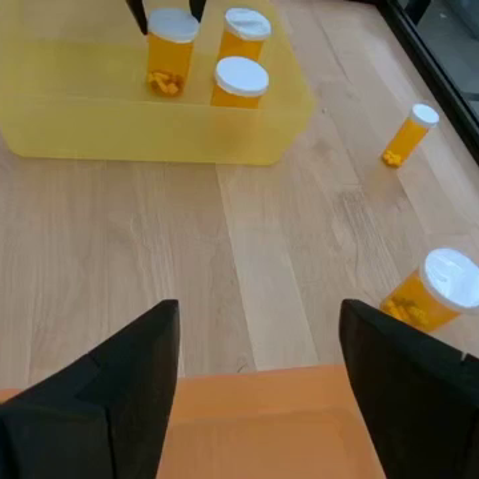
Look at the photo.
Which edge of the photo, right or left, is the yellow bin @ (75, 107) farther from? right
If this photo were cut into a left photo and a right photo, which one, left or right, would the yellow bin @ (75, 107) mostly be missing from? right
